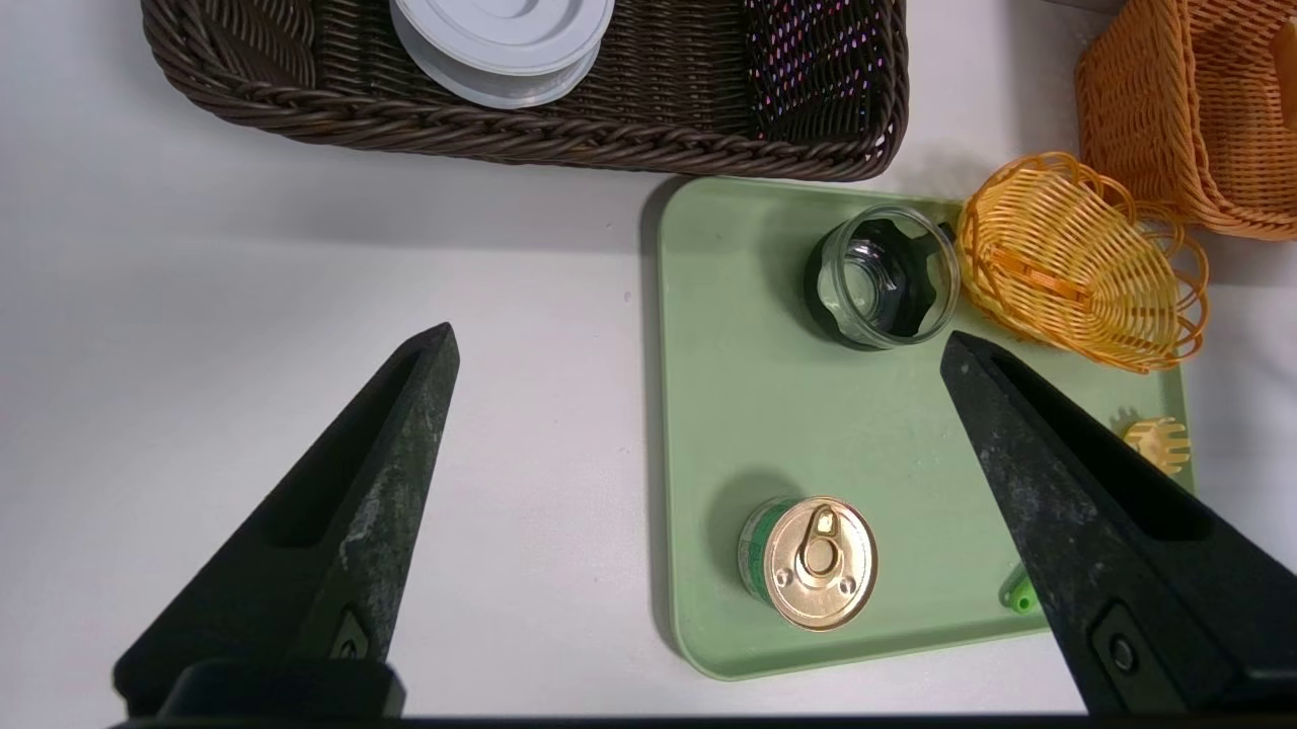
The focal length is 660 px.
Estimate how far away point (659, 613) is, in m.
0.337
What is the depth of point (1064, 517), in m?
0.086
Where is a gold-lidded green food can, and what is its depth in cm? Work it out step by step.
Pixel: (808, 550)
Edge pixels: (739, 563), (875, 563)
Apparent size = 875 - 739 = 136 px
Actual size ≈ 7.0 cm
Distance = focal length · actual size / apparent size = 660 · 7.0 / 136 = 34.0 cm
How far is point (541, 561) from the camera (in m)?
0.323
